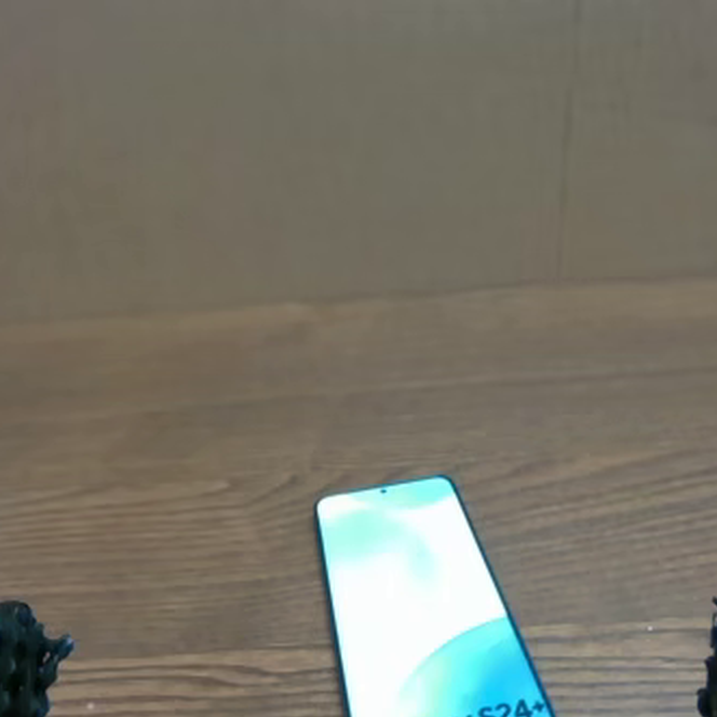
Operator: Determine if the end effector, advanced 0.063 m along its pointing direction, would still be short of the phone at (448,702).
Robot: yep
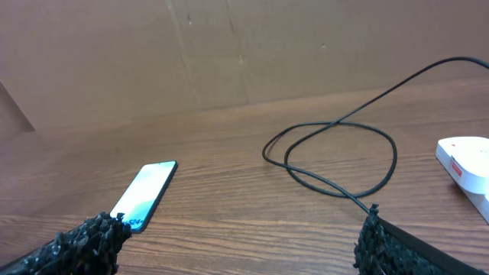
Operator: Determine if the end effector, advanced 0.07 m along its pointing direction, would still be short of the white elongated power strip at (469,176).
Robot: yep
